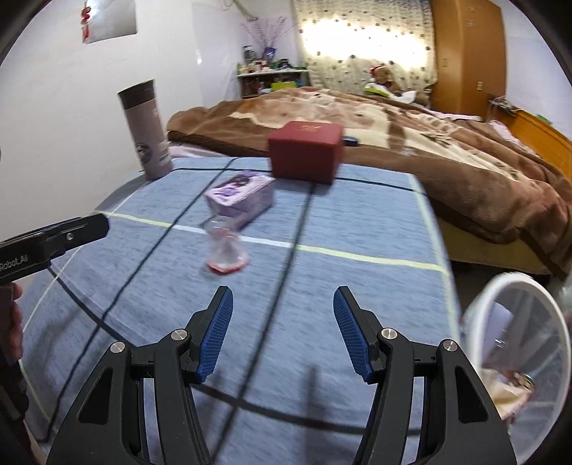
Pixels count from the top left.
Hey, how wide's the lilac carton at pixel <247, 194>? Answer in a sentence.
The true width of the lilac carton at pixel <247, 194> is 7.8 centimeters.
The lilac carton at pixel <247, 194> or the red box at pixel <304, 151>, which one's closer? Answer in a sentence.
Of the red box at pixel <304, 151> and the lilac carton at pixel <247, 194>, nearest the camera position is the lilac carton.
